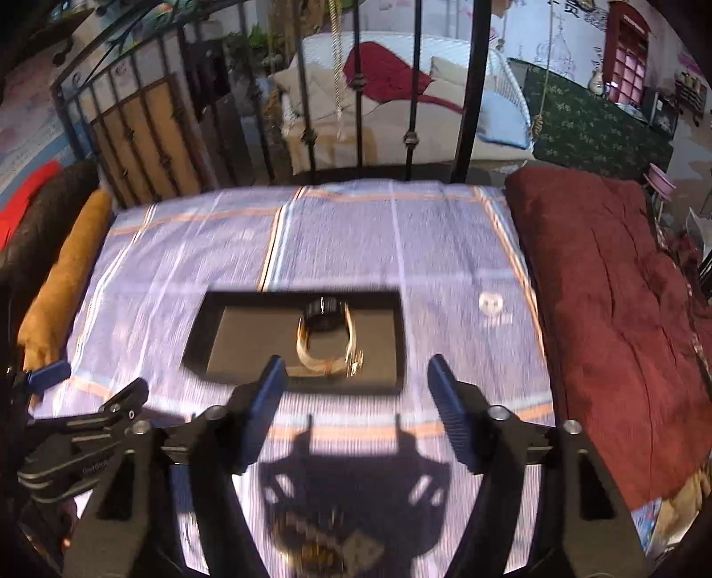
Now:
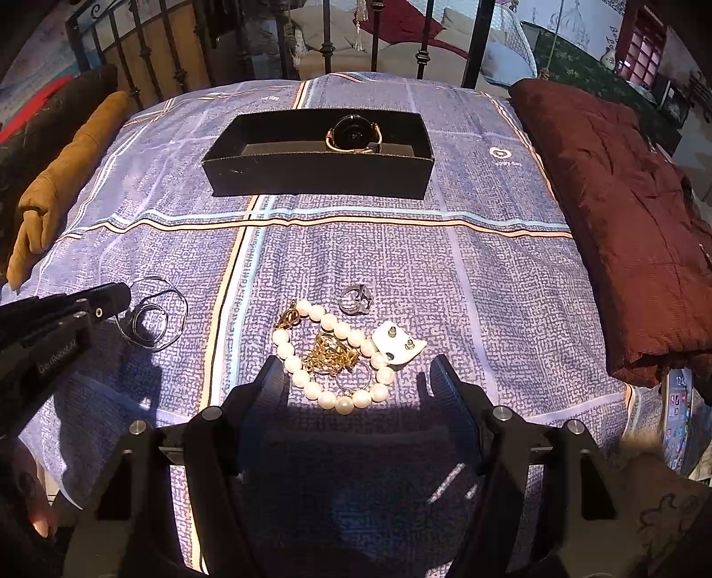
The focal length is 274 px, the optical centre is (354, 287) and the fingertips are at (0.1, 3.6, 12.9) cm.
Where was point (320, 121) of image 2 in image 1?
[290, 307]
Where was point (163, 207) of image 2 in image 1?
[155, 393]
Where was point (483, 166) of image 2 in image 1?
[469, 331]
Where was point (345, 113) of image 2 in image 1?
[316, 296]
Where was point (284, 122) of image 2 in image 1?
[253, 305]
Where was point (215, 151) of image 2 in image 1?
[190, 349]
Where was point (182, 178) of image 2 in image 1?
[166, 352]
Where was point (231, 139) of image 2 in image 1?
[202, 337]
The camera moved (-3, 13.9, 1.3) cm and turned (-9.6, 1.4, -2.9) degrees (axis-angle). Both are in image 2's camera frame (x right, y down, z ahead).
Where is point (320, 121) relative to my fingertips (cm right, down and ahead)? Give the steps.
Match in image 1: (290, 307)
Lens distortion: too large to triangulate
Depth by eye ≈ 24.7 cm
Right of the camera ≈ -3.6 cm
Down from the camera ≈ -17.4 cm
From the fingertips = (right, down, depth) - fingertips = (-3.6, -17.4, 24.7) - (0.1, 3.6, 12.9) = (-3.7, -21.0, 11.8) cm
Between the fingers? no
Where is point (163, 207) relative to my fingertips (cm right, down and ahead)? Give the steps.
Match in image 1: (155, 393)
Lens distortion: too large to triangulate
Depth by eye ≈ 21.3 cm
Right of the camera ≈ -18.8 cm
Down from the camera ≈ -7.8 cm
From the fingertips = (right, down, depth) - fingertips = (-18.8, -7.8, 21.3) - (0.1, 3.6, 12.9) = (-18.9, -11.4, 8.4) cm
Between the fingers? no
